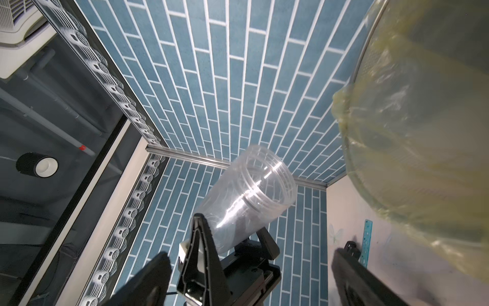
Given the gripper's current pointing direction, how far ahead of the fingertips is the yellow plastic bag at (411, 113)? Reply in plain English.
For the fingertips to be even with the yellow plastic bag, the arm must advance 13.9 cm.
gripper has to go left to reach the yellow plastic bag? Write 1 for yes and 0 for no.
0
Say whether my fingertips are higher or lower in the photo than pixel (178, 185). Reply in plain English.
In the photo, the fingertips appear lower than pixel (178, 185).
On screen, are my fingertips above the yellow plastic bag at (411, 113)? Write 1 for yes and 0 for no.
0.
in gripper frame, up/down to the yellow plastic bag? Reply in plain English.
In the gripper's frame, the yellow plastic bag sits relative to its pointing line, up or down, at 4.3 cm up.
